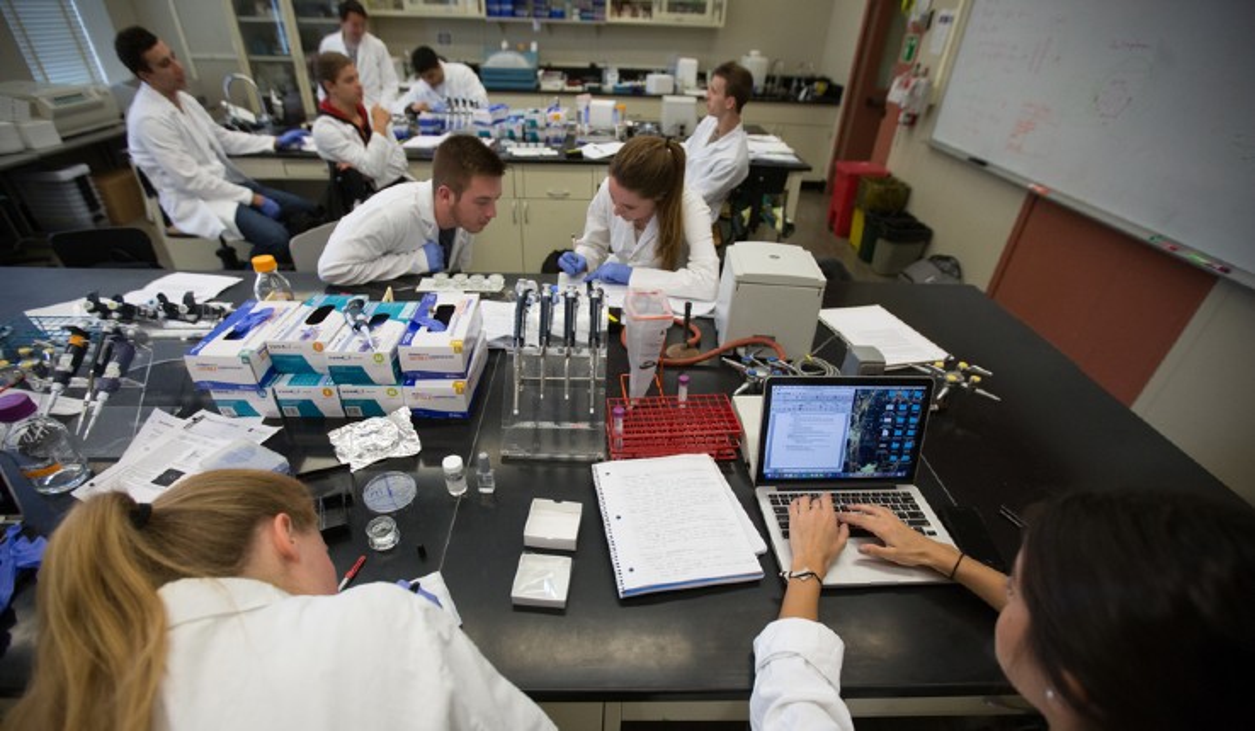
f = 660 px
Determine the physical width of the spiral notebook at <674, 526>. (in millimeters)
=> ~249 mm
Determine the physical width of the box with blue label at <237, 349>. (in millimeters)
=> ~131 mm
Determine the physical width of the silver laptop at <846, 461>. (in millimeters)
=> ~299 mm
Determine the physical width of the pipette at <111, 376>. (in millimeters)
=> ~39 mm
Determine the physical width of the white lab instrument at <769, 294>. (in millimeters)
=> ~250 mm
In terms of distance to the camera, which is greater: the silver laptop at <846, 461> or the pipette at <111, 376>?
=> the pipette
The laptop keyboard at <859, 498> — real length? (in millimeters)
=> ~250 mm
